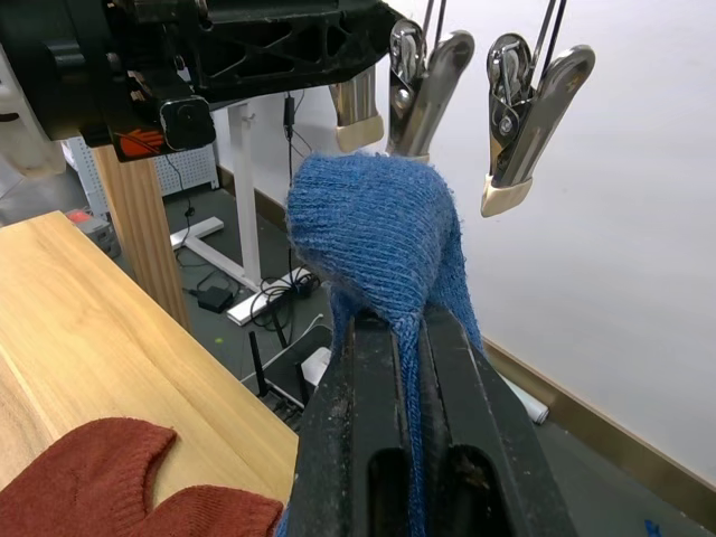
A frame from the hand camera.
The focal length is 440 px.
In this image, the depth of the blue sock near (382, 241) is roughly 8.4 cm.
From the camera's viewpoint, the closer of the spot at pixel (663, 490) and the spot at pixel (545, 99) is the spot at pixel (545, 99).
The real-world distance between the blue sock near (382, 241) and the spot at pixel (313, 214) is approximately 1.5 cm.
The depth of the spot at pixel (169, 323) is 34.8 cm.
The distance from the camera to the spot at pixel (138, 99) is 12.8 cm.
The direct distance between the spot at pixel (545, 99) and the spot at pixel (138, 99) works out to 12.9 cm.
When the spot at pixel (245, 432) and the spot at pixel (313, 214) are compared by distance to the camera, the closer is the spot at pixel (313, 214).
